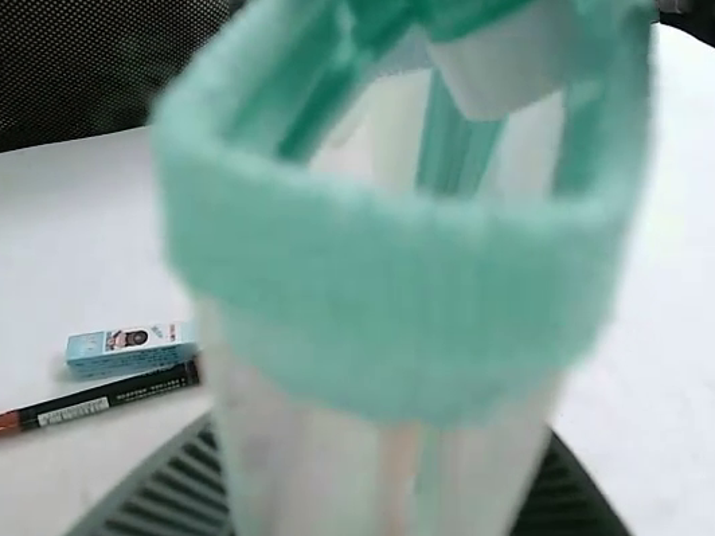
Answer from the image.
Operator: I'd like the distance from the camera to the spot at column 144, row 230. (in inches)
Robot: It's roughly 14.5 in from the lens.
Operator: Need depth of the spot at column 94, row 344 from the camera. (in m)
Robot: About 0.284 m from the camera.
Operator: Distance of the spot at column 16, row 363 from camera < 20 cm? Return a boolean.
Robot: False
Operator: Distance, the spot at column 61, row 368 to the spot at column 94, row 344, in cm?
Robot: Roughly 2.2 cm in a straight line.
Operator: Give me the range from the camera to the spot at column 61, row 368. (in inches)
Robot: Somewhere near 11.3 in.
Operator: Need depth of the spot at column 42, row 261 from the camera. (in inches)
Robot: 13.5 in or so.
